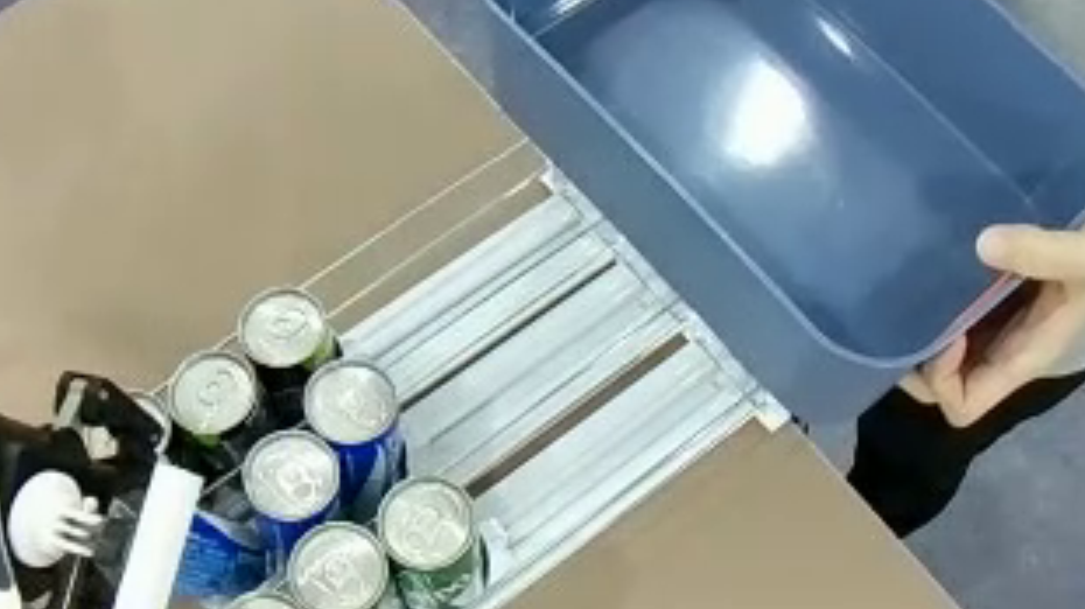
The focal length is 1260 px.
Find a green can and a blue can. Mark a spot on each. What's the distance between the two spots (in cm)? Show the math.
Green can: pixel (425, 523), depth ≈ 64.8 cm
Blue can: pixel (292, 481), depth ≈ 65.9 cm
Offset across the image ≈ 7.4 cm
Depth offset = 65.9 − 64.8 = 1.1 cm
Straight-line distance = √(offset across the image² + depth offset²) = √(7.4² + 1.1²) = 7.5 cm
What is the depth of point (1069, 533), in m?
1.678
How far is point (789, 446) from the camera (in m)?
0.801
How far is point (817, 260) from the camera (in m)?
0.649
